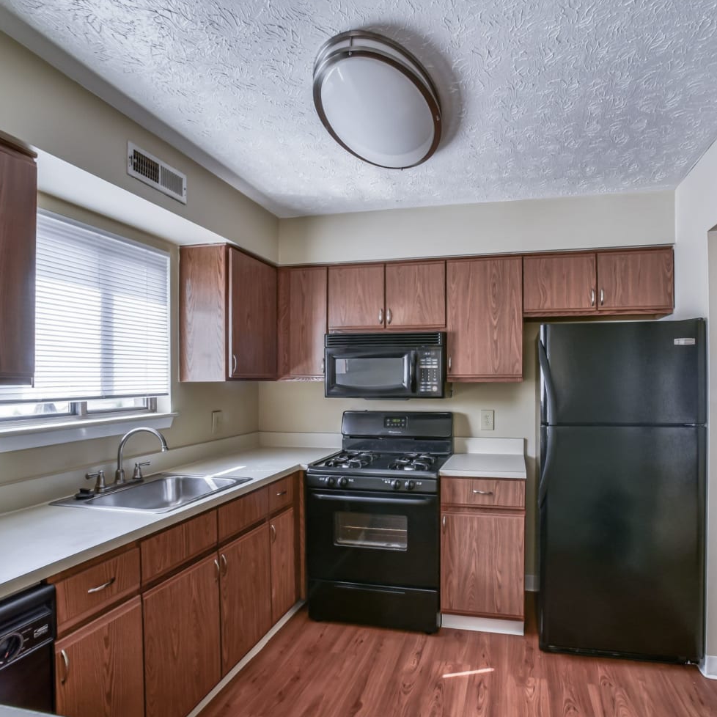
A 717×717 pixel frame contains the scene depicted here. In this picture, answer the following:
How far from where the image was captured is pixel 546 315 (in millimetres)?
3004

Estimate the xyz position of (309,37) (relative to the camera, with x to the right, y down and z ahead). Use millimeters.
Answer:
(-145, -946, 1532)

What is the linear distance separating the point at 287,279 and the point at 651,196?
2.18 metres

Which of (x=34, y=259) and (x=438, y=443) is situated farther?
(x=438, y=443)

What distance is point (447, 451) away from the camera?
3279 millimetres

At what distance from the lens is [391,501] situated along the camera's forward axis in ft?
9.15

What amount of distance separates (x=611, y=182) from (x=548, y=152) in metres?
0.59

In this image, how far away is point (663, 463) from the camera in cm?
247

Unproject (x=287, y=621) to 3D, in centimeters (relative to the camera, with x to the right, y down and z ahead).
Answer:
(-39, 146, 291)

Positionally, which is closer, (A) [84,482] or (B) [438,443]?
(A) [84,482]

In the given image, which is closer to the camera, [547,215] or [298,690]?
[298,690]

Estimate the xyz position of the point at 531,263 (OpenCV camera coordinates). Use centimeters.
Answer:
(100, -55, 303)

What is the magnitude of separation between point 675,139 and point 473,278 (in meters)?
1.20

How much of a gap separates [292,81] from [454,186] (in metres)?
1.27

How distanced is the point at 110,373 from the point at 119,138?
1.06 m

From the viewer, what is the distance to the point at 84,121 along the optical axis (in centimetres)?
181

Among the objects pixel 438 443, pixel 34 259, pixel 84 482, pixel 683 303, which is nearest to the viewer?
pixel 34 259

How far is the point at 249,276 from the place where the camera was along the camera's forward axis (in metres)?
3.05

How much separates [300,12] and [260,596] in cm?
238

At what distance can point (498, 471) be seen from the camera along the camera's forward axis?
2.76m

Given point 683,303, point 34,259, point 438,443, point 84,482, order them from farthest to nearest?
point 438,443 → point 683,303 → point 84,482 → point 34,259

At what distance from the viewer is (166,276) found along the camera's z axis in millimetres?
2831

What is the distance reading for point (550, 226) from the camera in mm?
2968
